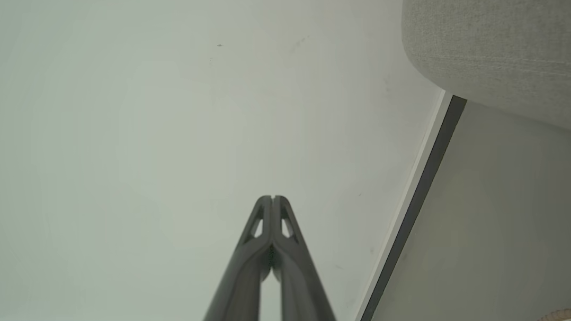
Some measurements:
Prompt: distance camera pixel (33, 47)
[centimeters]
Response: ~46.4 centimeters

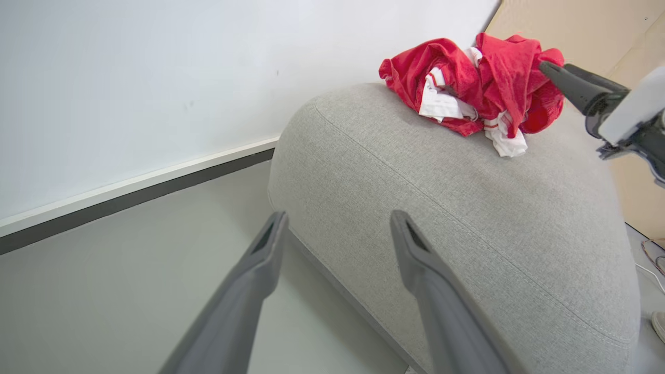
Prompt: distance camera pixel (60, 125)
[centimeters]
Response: ~34.1 centimeters

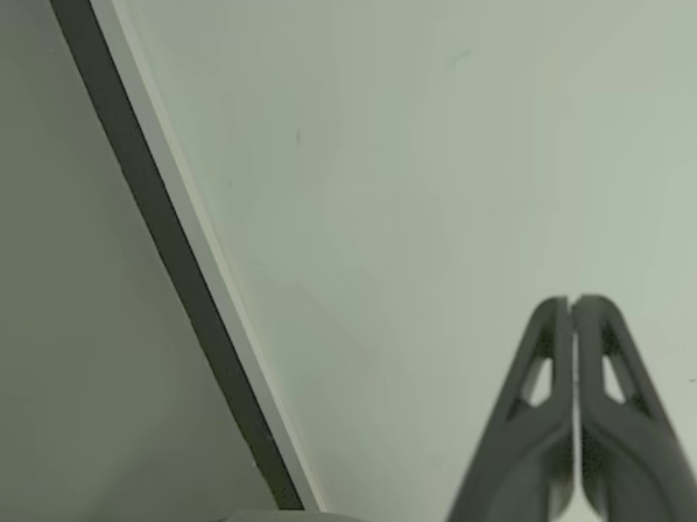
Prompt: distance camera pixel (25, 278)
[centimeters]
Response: ~65.2 centimeters

